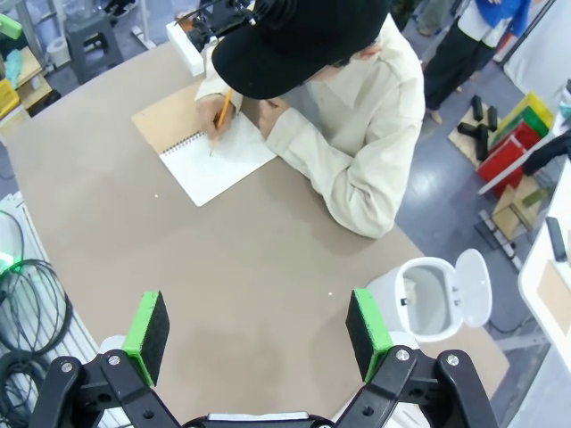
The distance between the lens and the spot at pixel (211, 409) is 45.7cm.
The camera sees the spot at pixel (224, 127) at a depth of 64.0cm.
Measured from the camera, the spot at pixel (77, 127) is 60.6cm away.
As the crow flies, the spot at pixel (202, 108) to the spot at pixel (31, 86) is 169.8cm.
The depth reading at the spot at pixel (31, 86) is 139.7cm.
